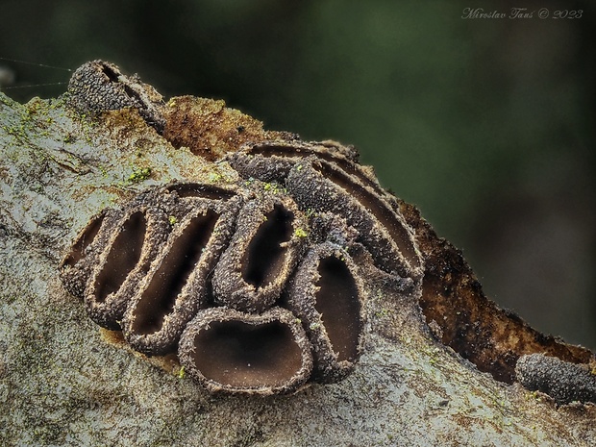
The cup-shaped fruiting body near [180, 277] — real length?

1.2 centimeters

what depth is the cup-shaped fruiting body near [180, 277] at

6.6 centimeters

